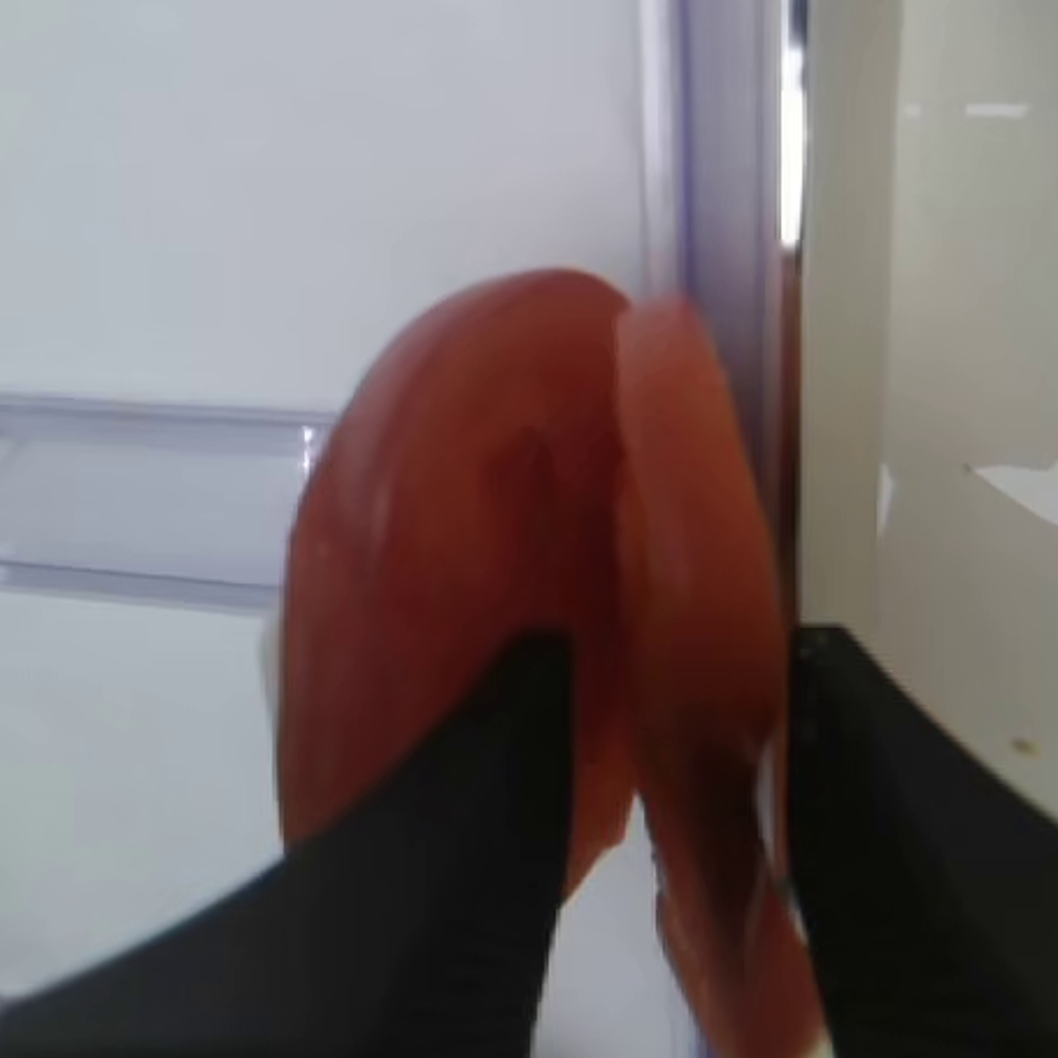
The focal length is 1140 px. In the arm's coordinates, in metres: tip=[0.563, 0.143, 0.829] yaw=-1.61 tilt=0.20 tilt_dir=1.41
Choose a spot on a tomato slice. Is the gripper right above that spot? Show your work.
Tomato slice: pixel (698, 547)
Spot straight below the gripper: (682, 708)
Error right in the picture ≈ 0.004 m
Error up in the picture ≈ 0.025 m
Picture right, in the arm's axes = (cos(yaw), sin(yaw)) = (cos(-1.61), sin(-1.61)) = (-0.039, -0.999)
Picture up, in the arm's axes = (-sin(yaw), cos(yaw)) = (0.999, -0.039)
Move = error right × picture right + error up × picture up = 0.004 × (-0.039, -0.999) + 0.025 × (0.999, -0.039) = (0.025, -0.005) m
New position = tip + move = (0.563, 0.143) + (0.025, -0.005) = (0.588, 0.138) m
Length of the move = √(0.025² + (-0.005)²) = 0.025 m
Lined up (within 0.02 m)? 0.025 ≥ 0.02, so no
